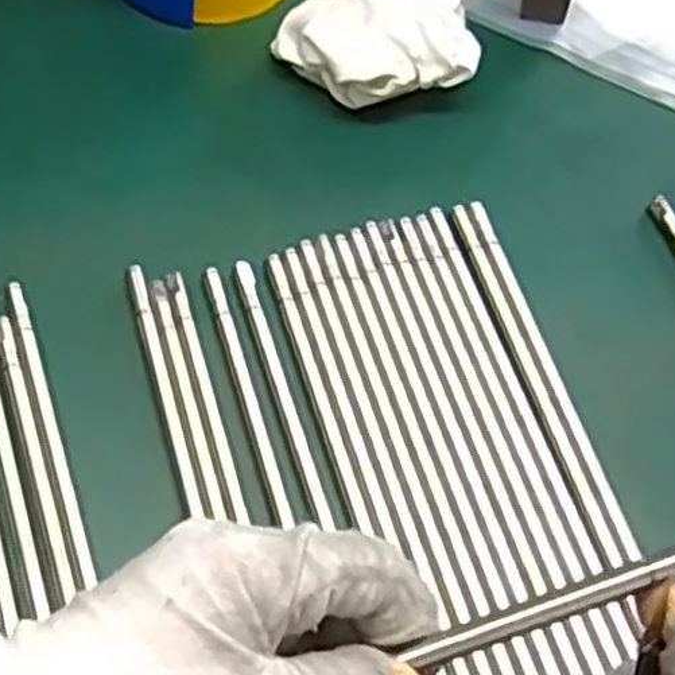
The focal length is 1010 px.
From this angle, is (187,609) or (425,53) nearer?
(187,609)

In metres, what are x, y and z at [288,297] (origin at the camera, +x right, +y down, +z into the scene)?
(-0.021, -0.017, 0.436)

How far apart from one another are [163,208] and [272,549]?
9.53 inches

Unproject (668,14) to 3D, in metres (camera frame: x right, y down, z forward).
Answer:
(0.178, -0.174, 0.556)

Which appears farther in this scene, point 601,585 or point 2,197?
point 2,197

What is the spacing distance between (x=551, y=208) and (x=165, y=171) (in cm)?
18.2

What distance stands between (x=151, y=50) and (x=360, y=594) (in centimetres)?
34.6

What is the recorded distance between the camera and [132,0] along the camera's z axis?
1.689 ft

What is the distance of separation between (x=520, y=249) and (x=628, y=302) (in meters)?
0.053

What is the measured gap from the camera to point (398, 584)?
258mm

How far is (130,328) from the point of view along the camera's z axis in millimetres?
419

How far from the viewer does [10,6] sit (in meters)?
0.514

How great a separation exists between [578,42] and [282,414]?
0.891 ft

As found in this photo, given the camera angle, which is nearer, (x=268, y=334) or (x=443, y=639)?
(x=443, y=639)

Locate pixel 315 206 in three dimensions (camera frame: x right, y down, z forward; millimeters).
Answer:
(-10, -60, 462)

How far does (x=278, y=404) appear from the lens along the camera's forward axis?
1.348 feet

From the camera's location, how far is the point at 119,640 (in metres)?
0.229

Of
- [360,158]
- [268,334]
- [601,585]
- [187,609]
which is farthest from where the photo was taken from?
[360,158]

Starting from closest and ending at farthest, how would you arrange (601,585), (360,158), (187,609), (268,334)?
1. (187,609)
2. (601,585)
3. (268,334)
4. (360,158)

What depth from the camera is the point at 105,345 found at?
0.413m

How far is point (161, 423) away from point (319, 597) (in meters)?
0.170

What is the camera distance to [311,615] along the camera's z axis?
0.808 ft

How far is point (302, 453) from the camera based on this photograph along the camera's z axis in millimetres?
402
